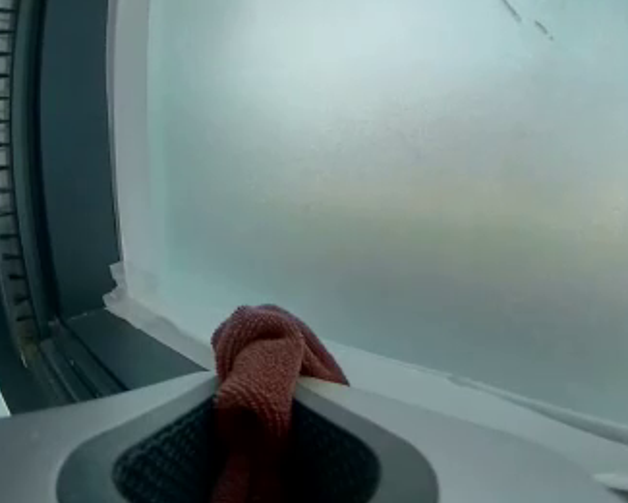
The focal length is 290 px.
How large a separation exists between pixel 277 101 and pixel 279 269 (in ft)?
0.233

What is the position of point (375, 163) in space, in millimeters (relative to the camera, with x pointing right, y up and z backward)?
(22, 30, -97)

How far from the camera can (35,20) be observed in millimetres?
97

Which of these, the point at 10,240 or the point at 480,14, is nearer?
the point at 480,14

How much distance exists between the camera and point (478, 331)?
9.5cm

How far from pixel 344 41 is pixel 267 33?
35 mm

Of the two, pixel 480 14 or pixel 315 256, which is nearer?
pixel 480 14

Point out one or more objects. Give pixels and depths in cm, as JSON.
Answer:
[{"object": "cloth", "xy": [252, 376], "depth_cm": 8.5}]

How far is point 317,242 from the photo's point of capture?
0.115 meters

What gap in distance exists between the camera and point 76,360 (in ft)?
0.435

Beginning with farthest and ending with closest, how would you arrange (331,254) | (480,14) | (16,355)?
(16,355)
(331,254)
(480,14)

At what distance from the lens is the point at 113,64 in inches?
5.77

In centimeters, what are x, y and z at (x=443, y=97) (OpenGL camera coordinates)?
(4.2, 4.7, -8.2)

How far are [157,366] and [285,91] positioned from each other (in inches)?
6.02

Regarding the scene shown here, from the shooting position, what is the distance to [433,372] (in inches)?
4.11

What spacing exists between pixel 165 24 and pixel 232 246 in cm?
13.4

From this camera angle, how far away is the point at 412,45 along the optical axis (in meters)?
0.081

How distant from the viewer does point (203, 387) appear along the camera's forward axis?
8.4 centimetres
